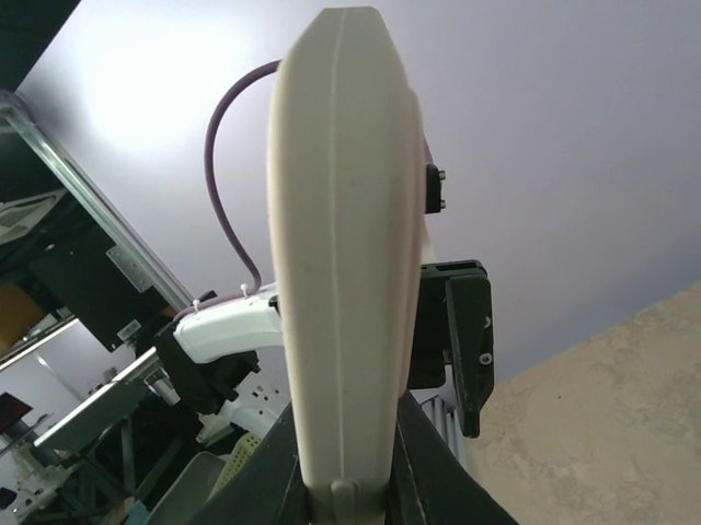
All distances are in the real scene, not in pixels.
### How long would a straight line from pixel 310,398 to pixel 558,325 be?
approximately 79.6 centimeters

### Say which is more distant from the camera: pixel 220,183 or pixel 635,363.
pixel 220,183

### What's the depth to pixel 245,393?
approximately 51.9 centimeters

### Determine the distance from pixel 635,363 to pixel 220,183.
approximately 71.5 centimeters

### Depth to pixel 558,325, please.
approximately 75.6 centimeters

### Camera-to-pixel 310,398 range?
approximately 6.0 centimeters

